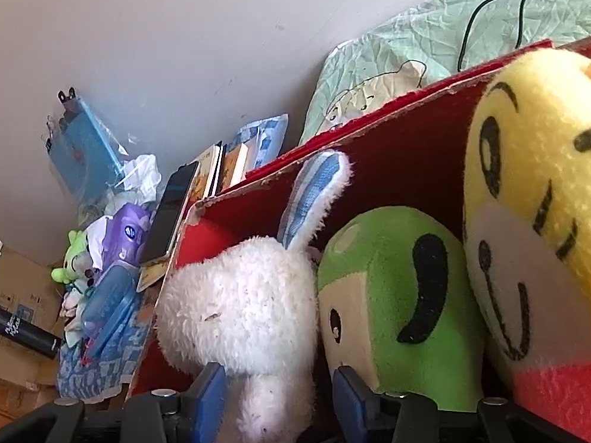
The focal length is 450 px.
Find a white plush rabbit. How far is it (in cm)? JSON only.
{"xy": [244, 314], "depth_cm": 16.3}
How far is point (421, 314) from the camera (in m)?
0.136
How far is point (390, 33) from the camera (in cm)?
49.4
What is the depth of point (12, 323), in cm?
85.7
